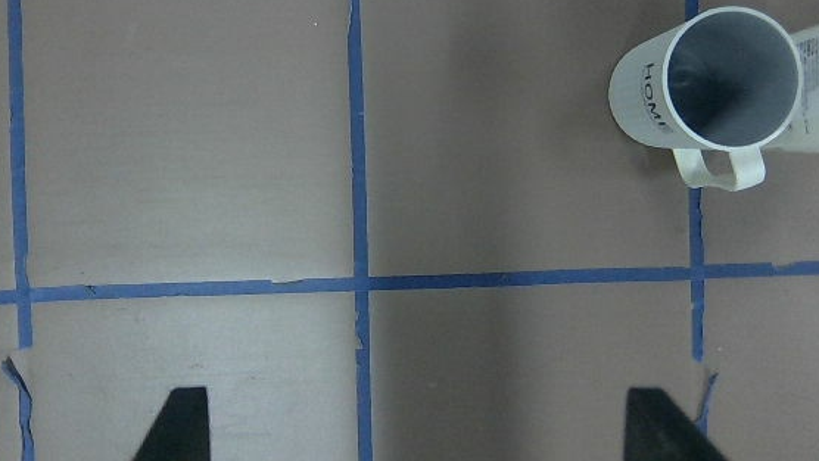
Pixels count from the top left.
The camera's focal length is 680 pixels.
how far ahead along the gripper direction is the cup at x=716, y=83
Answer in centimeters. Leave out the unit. 32
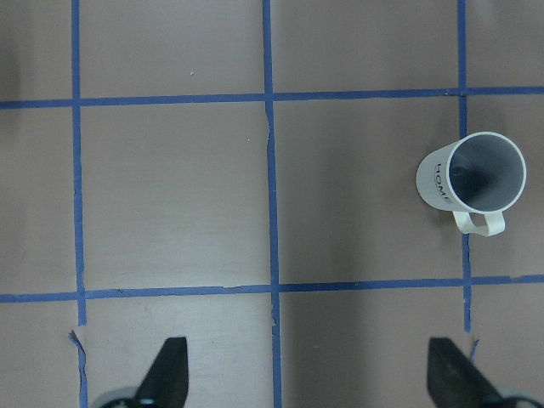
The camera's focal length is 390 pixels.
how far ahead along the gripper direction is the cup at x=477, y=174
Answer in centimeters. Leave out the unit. 33
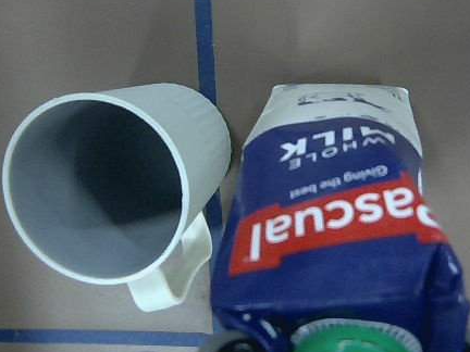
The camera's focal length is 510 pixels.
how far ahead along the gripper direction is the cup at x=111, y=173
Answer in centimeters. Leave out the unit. 13
